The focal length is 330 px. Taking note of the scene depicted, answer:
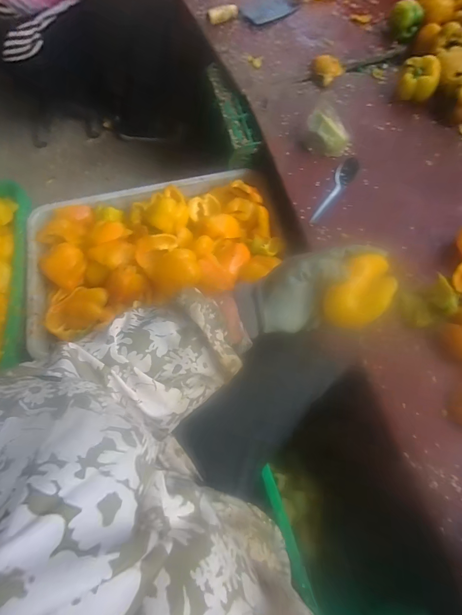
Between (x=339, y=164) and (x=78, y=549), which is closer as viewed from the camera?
(x=78, y=549)

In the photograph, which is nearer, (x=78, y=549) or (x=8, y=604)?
(x=8, y=604)

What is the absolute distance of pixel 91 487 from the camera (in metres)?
0.136

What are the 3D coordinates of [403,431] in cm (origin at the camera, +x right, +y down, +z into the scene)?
(26.1, 18.8, 49.3)

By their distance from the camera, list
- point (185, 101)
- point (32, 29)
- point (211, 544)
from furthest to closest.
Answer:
point (185, 101)
point (32, 29)
point (211, 544)

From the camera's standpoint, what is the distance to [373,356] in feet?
1.743

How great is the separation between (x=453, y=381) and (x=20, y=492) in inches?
22.05

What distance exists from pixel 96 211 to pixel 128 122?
0.647 m

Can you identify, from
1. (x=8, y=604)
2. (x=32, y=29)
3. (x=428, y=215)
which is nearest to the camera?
(x=8, y=604)

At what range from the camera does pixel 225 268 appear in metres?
0.646

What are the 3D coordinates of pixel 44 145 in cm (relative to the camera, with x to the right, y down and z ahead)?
(-69.9, -60.5, 121.6)

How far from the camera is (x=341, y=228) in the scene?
62.2cm

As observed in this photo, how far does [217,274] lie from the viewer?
628 mm

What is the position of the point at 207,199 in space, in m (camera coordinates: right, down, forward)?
(-0.053, -0.245, 0.735)

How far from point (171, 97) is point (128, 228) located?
0.701 metres

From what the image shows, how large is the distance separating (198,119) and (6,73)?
0.636 metres

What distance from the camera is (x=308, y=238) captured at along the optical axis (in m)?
0.622

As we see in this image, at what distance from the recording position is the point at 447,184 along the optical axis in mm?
648

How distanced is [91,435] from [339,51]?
1047mm

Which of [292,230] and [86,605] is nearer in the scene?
[86,605]

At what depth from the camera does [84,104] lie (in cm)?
123.7

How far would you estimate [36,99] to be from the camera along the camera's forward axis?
3.824ft

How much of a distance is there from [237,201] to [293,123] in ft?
0.720
